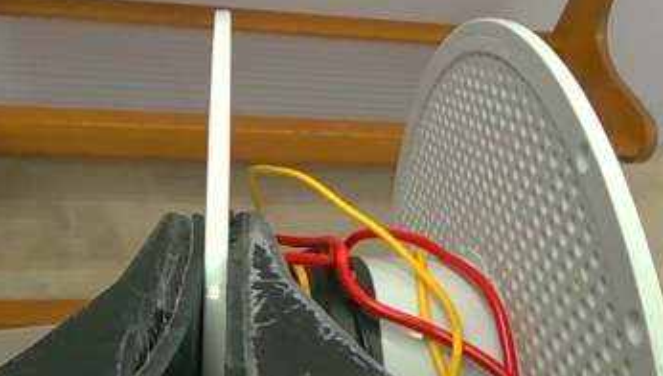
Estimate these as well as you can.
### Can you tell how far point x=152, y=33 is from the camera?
Point x=152, y=33 lies at roughly 23.7 in from the camera.

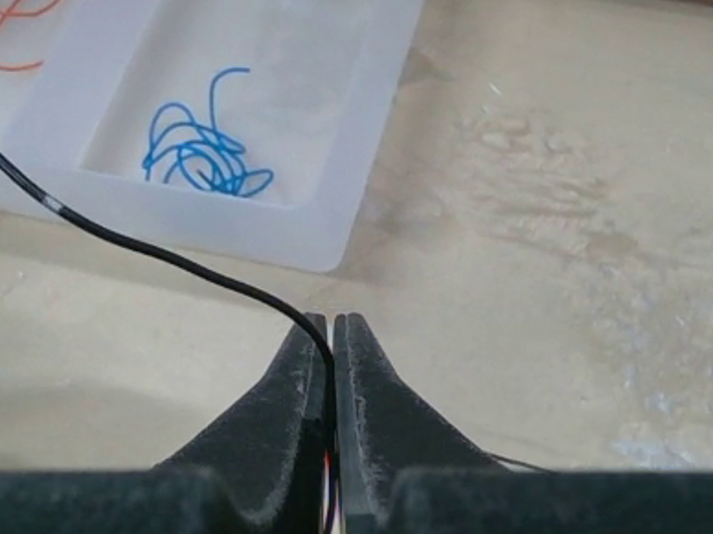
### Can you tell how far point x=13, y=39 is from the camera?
Point x=13, y=39 lies at roughly 17.2 in from the camera.

